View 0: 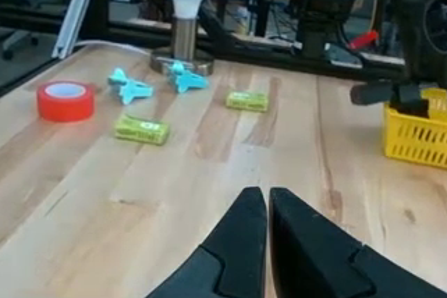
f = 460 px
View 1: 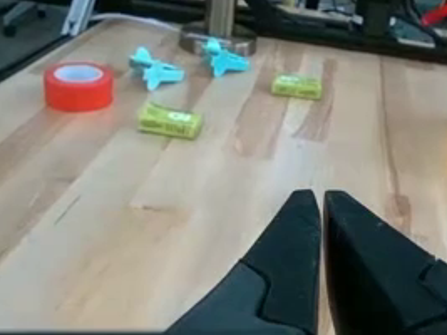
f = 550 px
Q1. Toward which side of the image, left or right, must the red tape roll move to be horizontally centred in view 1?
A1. Right

